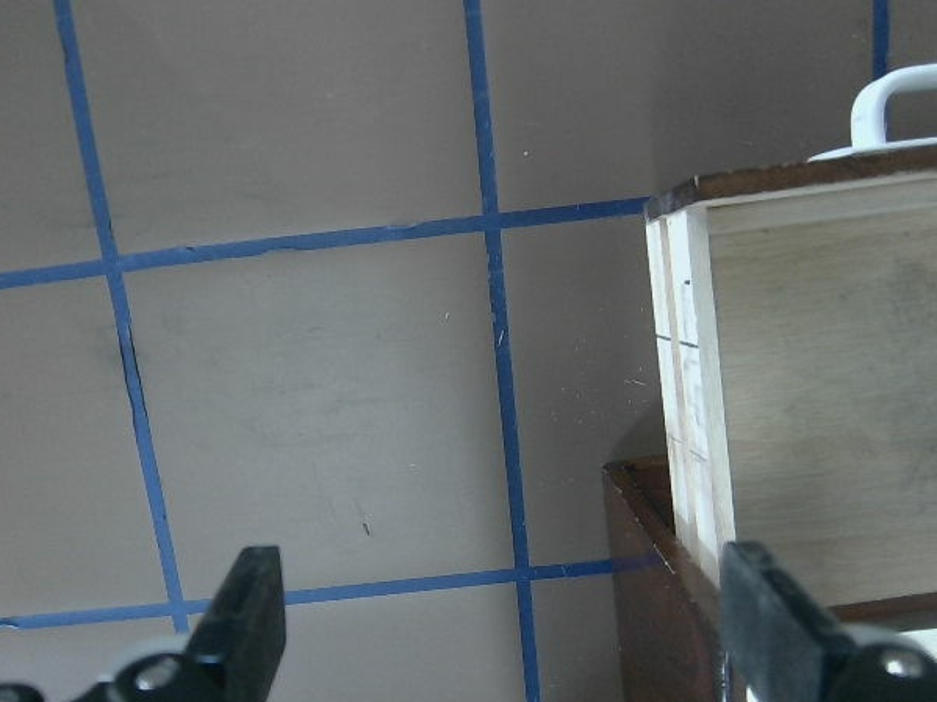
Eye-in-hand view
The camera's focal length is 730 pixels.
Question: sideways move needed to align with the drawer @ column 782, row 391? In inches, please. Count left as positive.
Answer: -6

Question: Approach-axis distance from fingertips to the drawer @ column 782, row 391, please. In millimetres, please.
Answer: 190

